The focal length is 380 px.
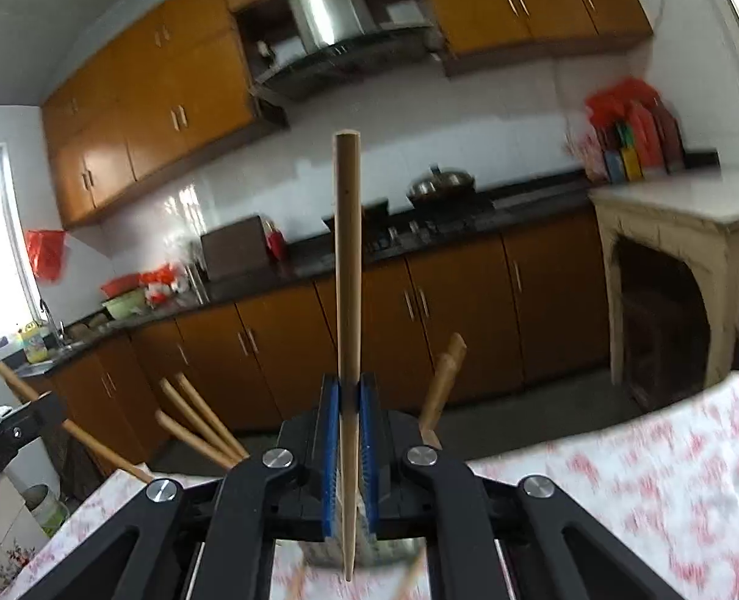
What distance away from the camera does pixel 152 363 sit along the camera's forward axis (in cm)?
177.0

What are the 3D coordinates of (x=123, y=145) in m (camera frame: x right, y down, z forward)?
(-1.360, -0.857, 1.638)

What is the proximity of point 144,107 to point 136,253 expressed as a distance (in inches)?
43.14

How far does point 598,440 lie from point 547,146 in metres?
1.731

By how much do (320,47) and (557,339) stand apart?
1.571 meters

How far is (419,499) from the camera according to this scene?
0.071 m

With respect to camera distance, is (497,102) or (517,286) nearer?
(517,286)

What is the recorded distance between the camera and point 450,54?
1351 mm

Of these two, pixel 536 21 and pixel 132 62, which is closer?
pixel 536 21

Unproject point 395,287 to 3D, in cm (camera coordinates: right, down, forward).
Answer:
(10.2, -4.8, 146.0)

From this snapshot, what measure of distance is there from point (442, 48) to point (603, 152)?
95.6 cm

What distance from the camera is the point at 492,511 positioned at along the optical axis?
69 mm

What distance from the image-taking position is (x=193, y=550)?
6.0cm

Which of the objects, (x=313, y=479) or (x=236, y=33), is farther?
(x=236, y=33)

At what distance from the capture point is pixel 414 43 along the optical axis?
54.22 inches

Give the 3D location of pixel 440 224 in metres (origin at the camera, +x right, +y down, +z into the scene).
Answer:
(0.303, -0.320, 1.568)

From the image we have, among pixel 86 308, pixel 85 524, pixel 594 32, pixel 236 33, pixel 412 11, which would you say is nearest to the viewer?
pixel 85 524

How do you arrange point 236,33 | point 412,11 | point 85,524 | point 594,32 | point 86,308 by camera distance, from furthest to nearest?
point 86,308, point 412,11, point 236,33, point 594,32, point 85,524

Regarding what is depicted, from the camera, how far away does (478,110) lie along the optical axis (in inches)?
66.97

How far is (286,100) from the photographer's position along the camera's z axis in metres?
1.717

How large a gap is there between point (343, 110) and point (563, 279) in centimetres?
136.1

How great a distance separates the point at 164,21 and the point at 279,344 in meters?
1.850

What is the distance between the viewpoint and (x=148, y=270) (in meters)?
2.271
